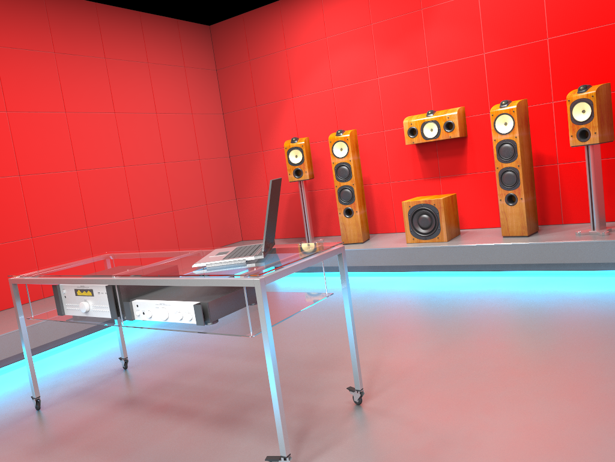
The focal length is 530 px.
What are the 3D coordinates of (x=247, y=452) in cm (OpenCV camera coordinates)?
(-22, 81, 196)

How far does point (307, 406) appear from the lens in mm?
2273

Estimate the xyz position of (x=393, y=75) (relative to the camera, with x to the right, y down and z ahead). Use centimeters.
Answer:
(81, -146, 499)

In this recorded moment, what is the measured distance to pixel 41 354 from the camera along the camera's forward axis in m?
3.62

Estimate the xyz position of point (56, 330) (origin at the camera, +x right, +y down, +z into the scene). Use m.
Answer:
(-1.68, 0.67, 3.57)

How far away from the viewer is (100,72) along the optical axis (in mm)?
4867

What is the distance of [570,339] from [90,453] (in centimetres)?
223

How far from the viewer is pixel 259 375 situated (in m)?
2.70

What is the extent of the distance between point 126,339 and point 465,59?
11.7ft

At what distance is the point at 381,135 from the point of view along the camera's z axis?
5.17 metres

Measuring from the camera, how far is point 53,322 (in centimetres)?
355

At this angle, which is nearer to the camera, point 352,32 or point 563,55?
point 563,55

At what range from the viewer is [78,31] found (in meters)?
4.71

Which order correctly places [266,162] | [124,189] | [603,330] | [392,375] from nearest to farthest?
[392,375]
[603,330]
[124,189]
[266,162]

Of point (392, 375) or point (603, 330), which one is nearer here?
point (392, 375)

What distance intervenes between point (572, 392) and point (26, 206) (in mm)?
4012

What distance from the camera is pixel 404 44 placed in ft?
16.0

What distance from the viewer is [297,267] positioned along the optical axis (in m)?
1.86

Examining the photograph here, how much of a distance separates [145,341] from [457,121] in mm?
3039

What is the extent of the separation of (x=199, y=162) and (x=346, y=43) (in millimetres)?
2010

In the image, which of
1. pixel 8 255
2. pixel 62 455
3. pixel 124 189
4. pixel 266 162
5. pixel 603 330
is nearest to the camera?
pixel 62 455

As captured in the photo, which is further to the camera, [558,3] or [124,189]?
[124,189]

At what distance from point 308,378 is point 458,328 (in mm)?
947
